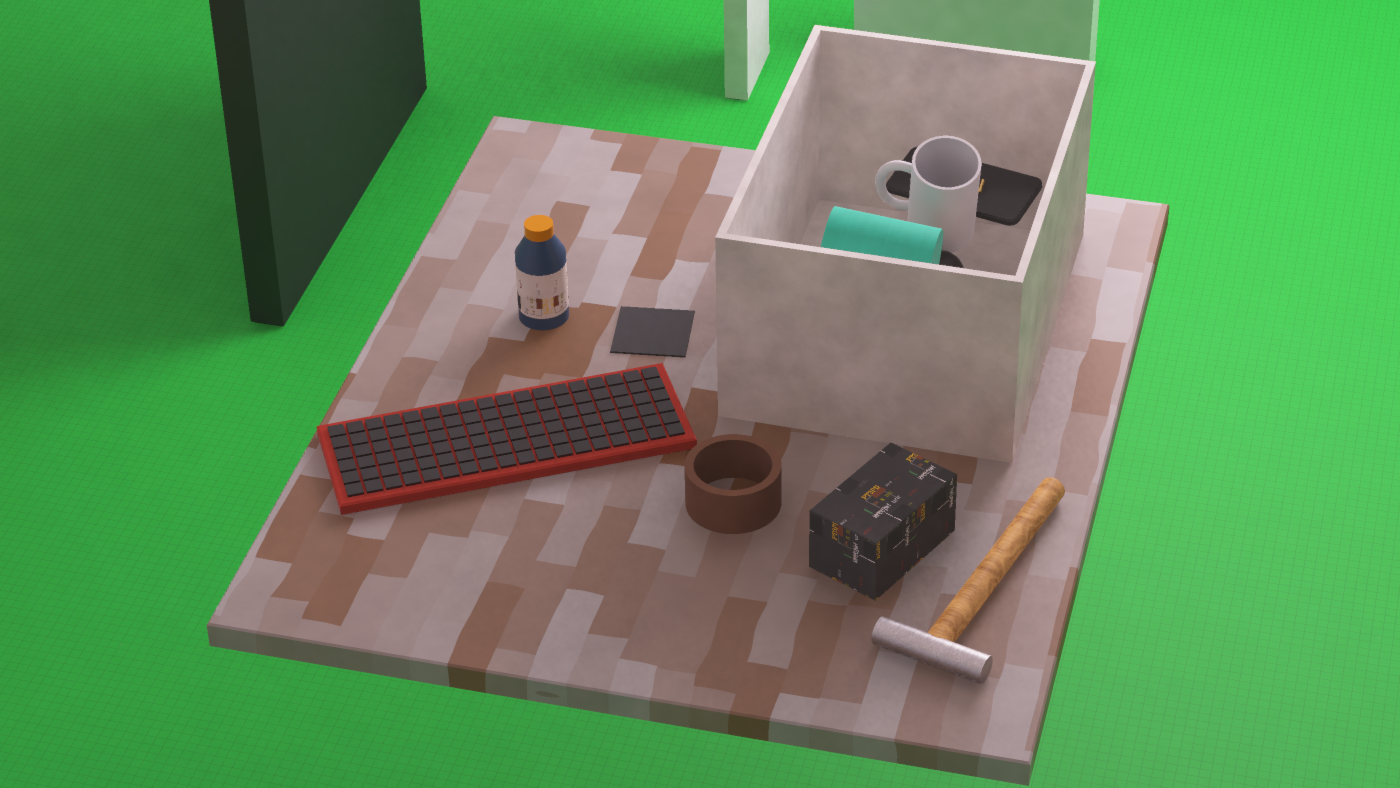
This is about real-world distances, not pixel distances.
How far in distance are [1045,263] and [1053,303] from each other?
12.5 centimetres

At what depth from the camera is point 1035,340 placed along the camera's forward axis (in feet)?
10.28

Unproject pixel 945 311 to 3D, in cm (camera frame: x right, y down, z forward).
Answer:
(23.5, -7.9, 301.1)

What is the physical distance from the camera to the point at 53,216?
4.60 metres

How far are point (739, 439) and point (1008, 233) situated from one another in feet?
1.64

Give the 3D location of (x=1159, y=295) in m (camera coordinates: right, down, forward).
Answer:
(0.642, -0.138, 4.403)

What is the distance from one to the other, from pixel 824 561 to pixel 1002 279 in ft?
1.03

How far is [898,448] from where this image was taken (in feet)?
9.87

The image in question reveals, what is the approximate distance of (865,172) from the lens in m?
3.42

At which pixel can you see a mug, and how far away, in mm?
(939, 188), 3171 mm

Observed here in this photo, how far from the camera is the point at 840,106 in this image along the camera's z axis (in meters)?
3.38

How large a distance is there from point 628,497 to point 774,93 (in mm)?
1853

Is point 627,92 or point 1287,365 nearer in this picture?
point 1287,365

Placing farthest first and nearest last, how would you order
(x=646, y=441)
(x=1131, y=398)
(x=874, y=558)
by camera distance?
(x=1131, y=398) > (x=646, y=441) > (x=874, y=558)

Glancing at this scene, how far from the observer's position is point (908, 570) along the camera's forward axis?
2.98 meters

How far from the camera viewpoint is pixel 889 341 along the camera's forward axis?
3.05 m

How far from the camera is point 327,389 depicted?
167.92 inches

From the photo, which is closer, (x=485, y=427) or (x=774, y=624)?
(x=774, y=624)

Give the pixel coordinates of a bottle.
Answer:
(541, 276)
